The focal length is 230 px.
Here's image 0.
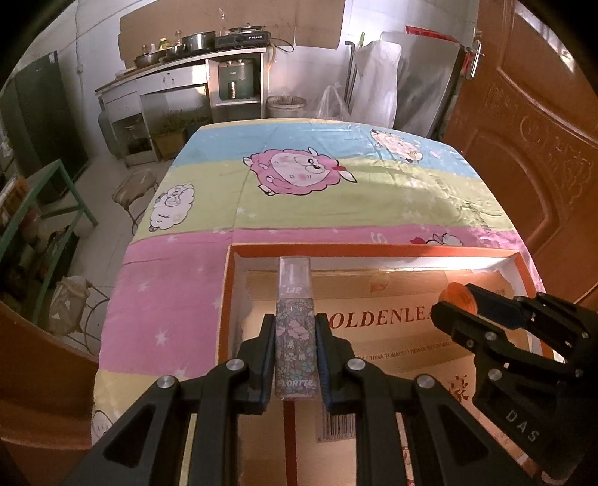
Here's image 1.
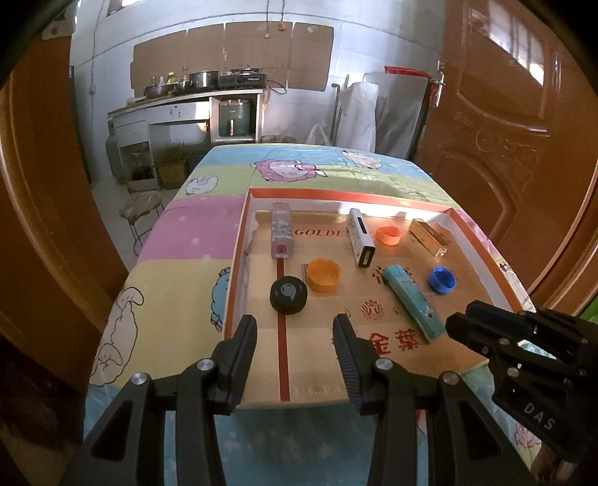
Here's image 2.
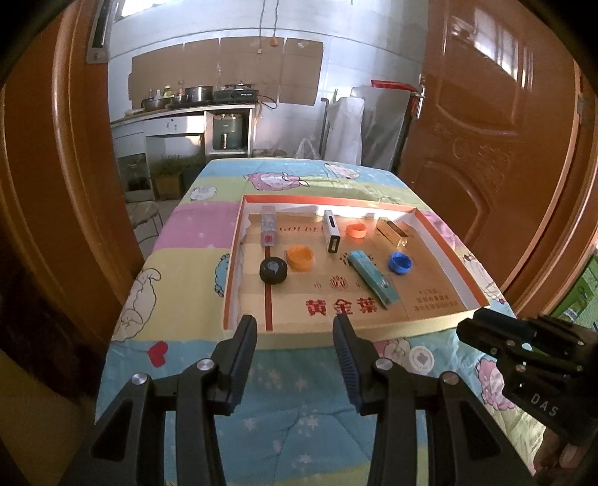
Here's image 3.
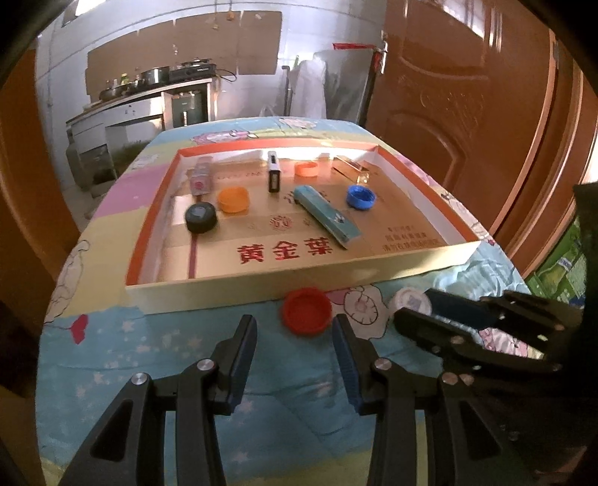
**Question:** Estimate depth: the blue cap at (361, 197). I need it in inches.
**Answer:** 9.2 inches

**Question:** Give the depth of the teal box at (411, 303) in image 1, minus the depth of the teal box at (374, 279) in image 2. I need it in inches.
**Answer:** -2.5 inches

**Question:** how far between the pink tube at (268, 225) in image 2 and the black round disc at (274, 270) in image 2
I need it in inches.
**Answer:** 2.7 inches

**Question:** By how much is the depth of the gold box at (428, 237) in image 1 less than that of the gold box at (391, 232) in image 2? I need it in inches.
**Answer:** 2.8 inches

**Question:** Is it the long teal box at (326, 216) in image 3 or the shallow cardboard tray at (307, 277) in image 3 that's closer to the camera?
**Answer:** the shallow cardboard tray

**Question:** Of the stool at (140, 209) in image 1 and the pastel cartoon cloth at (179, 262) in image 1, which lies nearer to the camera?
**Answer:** the pastel cartoon cloth

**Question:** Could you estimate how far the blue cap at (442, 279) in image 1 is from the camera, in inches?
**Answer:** 8.0 inches

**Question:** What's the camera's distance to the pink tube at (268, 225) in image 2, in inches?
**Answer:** 10.9 inches

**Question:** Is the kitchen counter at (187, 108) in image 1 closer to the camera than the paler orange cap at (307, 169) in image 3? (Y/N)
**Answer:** N

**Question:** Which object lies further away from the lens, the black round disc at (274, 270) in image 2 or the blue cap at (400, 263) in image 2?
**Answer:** the blue cap

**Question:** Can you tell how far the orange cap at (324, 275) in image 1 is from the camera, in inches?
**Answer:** 7.6 inches

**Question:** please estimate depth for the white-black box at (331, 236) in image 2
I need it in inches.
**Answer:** 10.5 inches

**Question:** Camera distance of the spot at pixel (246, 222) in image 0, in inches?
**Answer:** 8.2 inches

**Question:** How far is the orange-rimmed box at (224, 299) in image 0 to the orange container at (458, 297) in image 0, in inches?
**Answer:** 5.9 inches

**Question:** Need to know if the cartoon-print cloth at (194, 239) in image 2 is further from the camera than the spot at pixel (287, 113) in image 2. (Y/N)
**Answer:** N

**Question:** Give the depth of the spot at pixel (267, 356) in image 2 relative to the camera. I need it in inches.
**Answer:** 7.1 inches

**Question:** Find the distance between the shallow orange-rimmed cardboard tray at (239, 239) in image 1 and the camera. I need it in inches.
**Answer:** 7.7 inches

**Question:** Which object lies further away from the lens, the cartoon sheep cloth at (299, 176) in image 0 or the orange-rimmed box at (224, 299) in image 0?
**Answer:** the cartoon sheep cloth

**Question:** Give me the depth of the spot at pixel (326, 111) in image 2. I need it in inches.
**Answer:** 68.8 inches

